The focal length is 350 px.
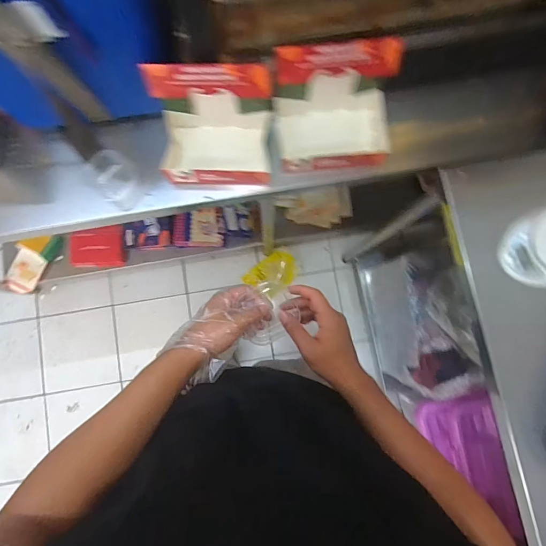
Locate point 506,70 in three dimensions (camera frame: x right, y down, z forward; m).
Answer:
(0.408, -0.355, 0.618)

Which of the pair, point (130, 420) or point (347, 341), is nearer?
point (130, 420)

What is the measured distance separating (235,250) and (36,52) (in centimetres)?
105.2

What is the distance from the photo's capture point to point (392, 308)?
42.82 inches

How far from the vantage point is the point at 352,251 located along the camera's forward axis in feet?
4.683

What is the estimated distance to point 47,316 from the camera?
4.475 ft

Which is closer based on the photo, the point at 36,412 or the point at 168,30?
the point at 168,30

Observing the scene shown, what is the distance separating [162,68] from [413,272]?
750 mm

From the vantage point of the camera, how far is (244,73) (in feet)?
1.609

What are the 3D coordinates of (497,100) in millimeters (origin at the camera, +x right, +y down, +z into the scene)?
(411, -315, 647)

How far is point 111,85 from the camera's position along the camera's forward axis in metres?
0.493

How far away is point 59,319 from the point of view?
4.523 ft

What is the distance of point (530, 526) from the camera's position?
54.4 centimetres

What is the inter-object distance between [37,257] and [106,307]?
29.8 centimetres

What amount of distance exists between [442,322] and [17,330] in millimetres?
1511

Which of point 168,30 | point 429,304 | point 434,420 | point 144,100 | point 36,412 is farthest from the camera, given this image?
point 36,412

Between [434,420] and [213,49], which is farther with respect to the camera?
[434,420]

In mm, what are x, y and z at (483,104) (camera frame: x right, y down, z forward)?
(396, -318, 666)

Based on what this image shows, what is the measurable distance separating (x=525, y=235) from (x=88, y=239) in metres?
1.207

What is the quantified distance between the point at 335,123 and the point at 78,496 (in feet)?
2.066

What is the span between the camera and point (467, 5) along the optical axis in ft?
1.649

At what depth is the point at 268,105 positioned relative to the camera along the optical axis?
58.7 cm

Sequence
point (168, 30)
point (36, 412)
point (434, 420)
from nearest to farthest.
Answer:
point (168, 30)
point (434, 420)
point (36, 412)
